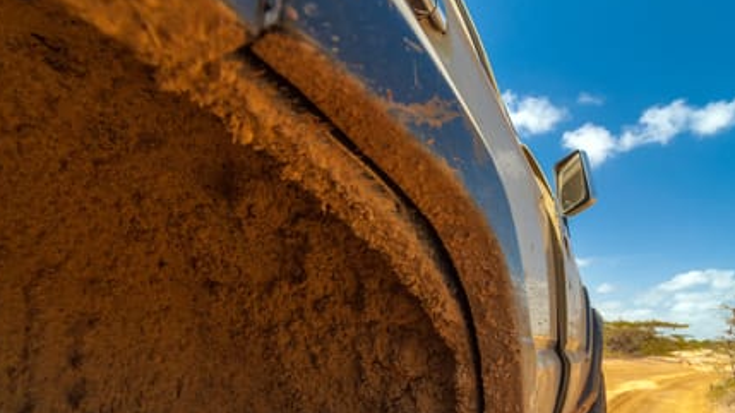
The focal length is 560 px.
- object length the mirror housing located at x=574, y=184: 0.7 feet
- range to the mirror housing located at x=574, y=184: 6.5 feet
